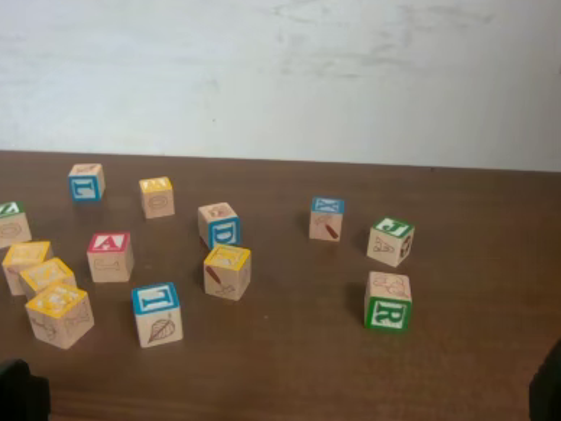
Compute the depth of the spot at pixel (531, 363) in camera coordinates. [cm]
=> 33.0
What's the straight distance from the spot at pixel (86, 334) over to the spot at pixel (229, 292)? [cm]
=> 11.0
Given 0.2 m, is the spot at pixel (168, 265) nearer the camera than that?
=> nope
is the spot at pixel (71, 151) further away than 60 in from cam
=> nope
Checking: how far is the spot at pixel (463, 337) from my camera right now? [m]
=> 0.350
